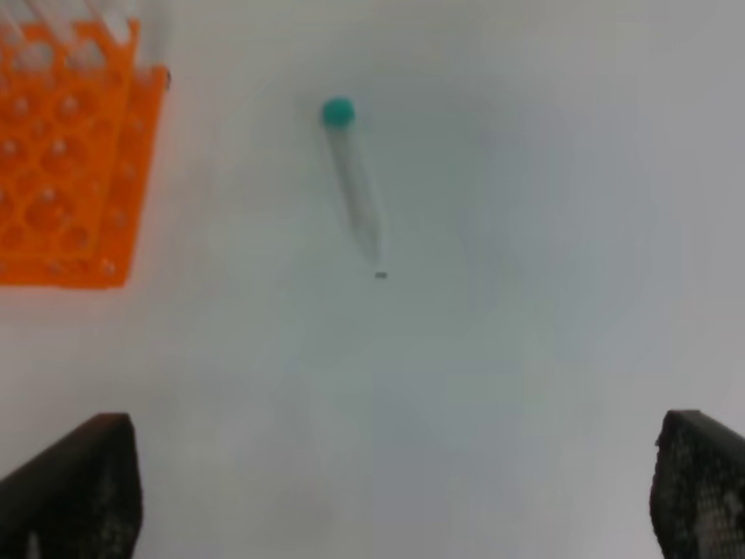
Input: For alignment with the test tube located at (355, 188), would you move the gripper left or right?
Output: left
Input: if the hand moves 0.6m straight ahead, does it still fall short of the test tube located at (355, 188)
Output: no
